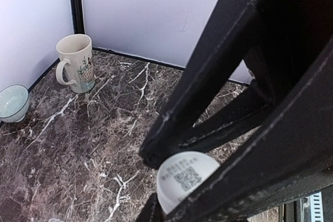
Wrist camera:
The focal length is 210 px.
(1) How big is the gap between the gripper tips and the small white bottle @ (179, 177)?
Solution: The small white bottle @ (179, 177) is 3 cm away.
